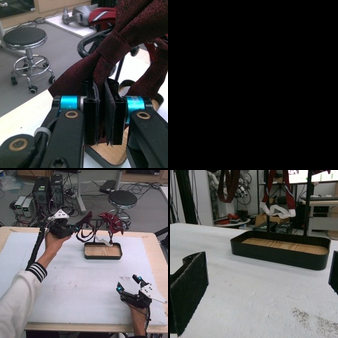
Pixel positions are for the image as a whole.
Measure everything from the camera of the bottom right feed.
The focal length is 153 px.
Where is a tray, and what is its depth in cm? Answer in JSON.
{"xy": [279, 258], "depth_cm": 28.4}
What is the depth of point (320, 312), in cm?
17.4
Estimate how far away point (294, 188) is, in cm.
286.2
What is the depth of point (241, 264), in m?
0.294
